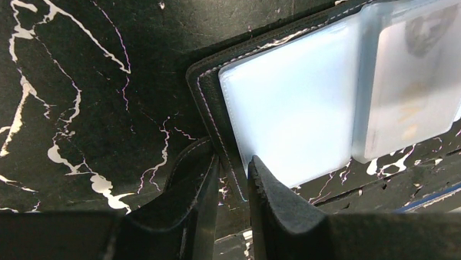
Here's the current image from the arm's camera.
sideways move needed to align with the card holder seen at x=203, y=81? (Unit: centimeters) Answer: That's 1.0 cm to the left.
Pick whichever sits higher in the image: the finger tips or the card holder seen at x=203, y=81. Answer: In the image, the card holder seen at x=203, y=81 appears higher than the finger tips.
